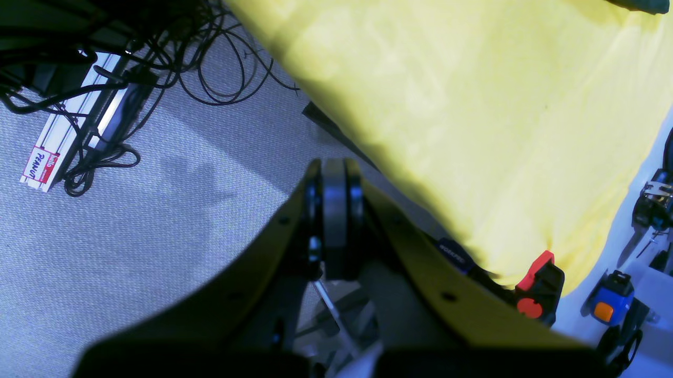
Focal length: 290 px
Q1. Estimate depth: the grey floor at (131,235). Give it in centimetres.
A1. Somewhere near 81.3 centimetres.

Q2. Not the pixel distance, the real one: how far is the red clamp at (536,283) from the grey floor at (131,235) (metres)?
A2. Around 0.943 metres.

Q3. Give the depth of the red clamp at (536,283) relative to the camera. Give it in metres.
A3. It's 0.315 metres away.

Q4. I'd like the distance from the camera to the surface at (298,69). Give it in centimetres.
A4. Depth: 13.6 centimetres.

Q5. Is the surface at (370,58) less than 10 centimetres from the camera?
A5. no

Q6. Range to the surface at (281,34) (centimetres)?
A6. About 12.5 centimetres.

